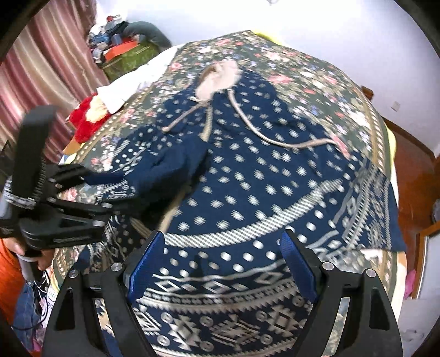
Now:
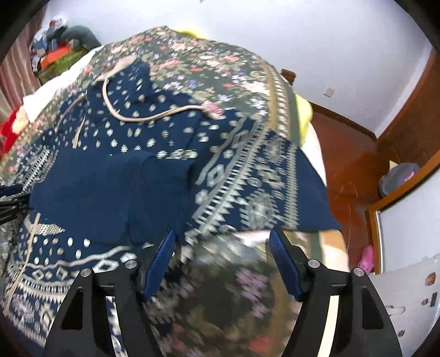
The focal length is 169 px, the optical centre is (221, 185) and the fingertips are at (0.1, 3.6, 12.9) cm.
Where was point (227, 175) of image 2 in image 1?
[358, 206]
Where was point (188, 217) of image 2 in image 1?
[339, 237]
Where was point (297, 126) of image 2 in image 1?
[389, 161]
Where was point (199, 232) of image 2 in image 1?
[346, 249]
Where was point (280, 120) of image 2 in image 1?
[379, 155]
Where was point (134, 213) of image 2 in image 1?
[297, 228]
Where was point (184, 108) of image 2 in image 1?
[323, 140]
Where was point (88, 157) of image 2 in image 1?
[229, 169]
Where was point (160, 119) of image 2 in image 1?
[304, 148]
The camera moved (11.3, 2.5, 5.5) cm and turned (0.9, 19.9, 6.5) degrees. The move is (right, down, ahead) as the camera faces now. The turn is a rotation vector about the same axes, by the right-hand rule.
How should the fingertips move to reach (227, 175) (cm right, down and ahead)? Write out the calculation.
In image 1: (358, 206)
Lens distortion: too large to triangulate
Depth by eye ≈ 17.4 cm
Right of the camera = (x - centre x) * depth / focal length = (227 - 221) * 17.4 / 169 = 0.6 cm
Down from the camera = (y - centre y) * depth / focal length = (175 - 185) * 17.4 / 169 = -1.0 cm
From the fingertips = (right, down, depth) - fingertips = (0.6, -1.0, 17.4) - (0.1, 3.6, 12.9) = (0.5, -4.6, 4.5) cm
Between the fingers? no
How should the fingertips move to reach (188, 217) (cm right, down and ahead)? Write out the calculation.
In image 1: (339, 237)
Lens distortion: too large to triangulate
Depth by eye ≈ 14.2 cm
Right of the camera ≈ -2.9 cm
Down from the camera ≈ 2.8 cm
From the fingertips = (right, down, depth) - fingertips = (-2.9, 2.8, 14.2) - (0.1, 3.6, 12.9) = (-3.0, -0.8, 1.3) cm
Between the fingers? maybe
